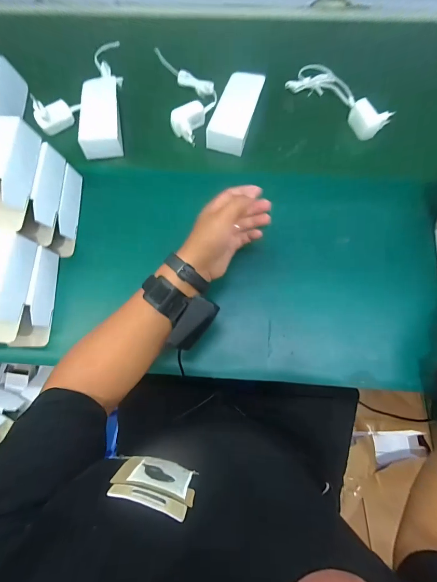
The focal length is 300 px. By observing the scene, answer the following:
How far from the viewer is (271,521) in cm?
35.0

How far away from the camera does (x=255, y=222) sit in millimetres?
428

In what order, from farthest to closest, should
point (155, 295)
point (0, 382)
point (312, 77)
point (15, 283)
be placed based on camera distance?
point (0, 382)
point (312, 77)
point (15, 283)
point (155, 295)

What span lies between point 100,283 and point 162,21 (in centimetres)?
55.1

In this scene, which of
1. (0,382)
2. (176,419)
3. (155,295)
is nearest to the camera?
(155,295)

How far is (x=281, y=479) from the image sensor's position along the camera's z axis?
38.3 cm

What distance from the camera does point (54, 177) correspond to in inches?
17.61

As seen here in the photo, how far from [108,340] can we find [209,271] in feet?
0.489

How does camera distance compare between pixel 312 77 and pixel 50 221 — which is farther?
pixel 312 77

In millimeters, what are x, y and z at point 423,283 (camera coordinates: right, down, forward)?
(321, -12, 463)

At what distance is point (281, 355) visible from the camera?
1.410 feet

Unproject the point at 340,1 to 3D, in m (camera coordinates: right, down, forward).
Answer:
(0.260, -0.617, 0.632)

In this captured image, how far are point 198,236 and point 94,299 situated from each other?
351 mm

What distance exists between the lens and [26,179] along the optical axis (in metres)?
0.406

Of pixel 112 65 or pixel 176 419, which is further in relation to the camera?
pixel 112 65

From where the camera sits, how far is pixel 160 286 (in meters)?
0.347

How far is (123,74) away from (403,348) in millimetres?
726

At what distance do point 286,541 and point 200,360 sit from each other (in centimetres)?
23.4

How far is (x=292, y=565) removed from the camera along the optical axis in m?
0.329

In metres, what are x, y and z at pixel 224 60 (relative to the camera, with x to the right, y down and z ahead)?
(0.013, -0.509, 0.653)

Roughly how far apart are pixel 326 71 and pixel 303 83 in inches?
1.90

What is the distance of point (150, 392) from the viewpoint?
0.485m

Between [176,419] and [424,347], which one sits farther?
[176,419]
